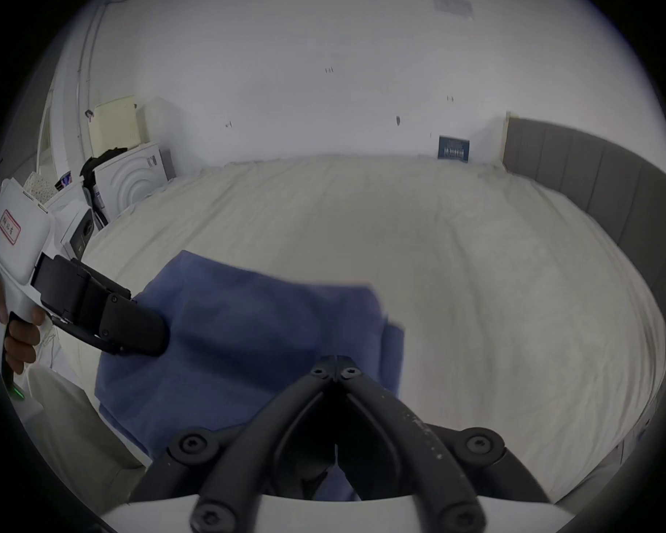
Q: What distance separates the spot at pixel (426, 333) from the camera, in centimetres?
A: Looks like 17.1 centimetres.
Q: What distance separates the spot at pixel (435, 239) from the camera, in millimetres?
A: Looks like 274 millimetres.
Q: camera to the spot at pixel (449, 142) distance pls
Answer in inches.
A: It's about 33.2 inches away.
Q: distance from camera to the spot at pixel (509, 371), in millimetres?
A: I'd say 123 millimetres.
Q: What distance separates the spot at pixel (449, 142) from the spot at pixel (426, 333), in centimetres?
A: About 111.1 centimetres, straight-line.
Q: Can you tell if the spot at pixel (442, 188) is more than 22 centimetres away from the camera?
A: Yes
